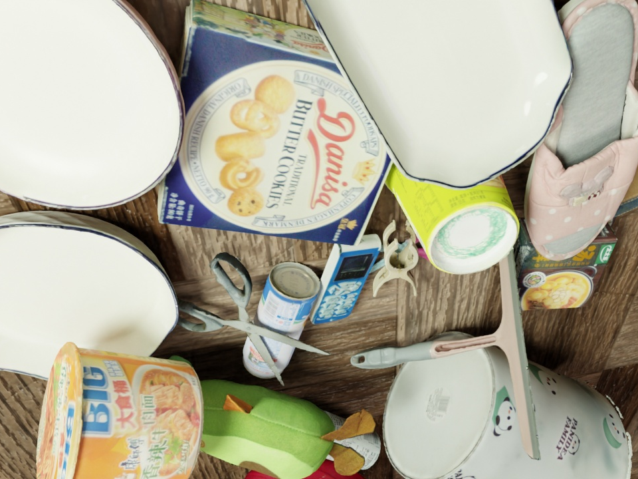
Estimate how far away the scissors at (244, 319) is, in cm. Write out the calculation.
Edge pixels: (221, 252), (324, 354)
Actual span across the line of sight ≈ 14.7 cm
Span in pixels = √((324 - 221)² + (354 - 252)²) = 145 px
Focal length ≈ 610 px
Distance from the camera = focal length × actual span / span in pixels = 610 × 14.7 / 145 = 61.8 cm
